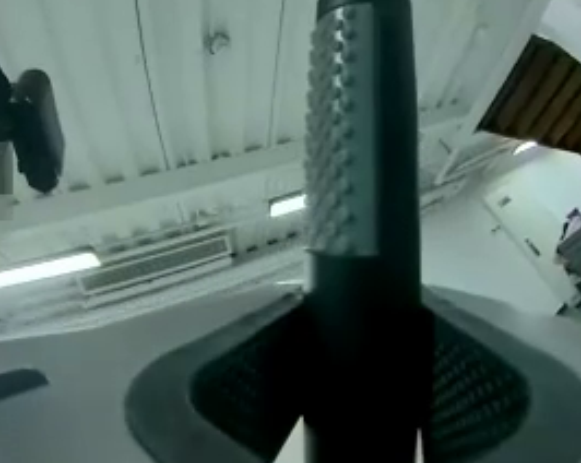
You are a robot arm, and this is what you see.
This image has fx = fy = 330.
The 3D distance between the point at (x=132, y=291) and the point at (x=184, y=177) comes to 1.2 metres.
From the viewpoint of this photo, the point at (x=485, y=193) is 4.5 metres away.
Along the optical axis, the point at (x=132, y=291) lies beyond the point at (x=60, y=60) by 1.6 metres.
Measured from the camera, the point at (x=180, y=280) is 3.0 metres away.
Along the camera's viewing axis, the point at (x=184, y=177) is 2.2 metres out.
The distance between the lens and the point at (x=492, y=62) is 2.4 metres.
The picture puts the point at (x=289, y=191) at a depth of 3.0 metres.
